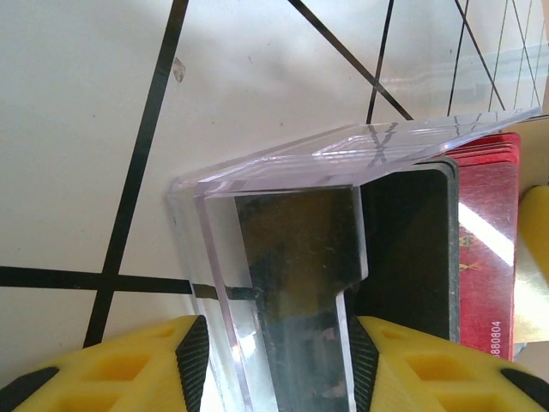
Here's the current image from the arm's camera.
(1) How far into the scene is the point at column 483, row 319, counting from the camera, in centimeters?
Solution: Roughly 11.3 centimeters from the viewpoint.
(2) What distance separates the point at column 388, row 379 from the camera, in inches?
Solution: I'd say 2.5 inches.
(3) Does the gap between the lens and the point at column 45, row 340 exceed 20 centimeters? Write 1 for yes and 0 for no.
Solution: 0
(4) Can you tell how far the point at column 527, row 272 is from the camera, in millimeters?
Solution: 127 millimeters.
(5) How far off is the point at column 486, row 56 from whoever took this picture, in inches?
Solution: I'd say 11.3 inches.
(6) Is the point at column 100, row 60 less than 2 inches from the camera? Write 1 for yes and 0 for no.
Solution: 0
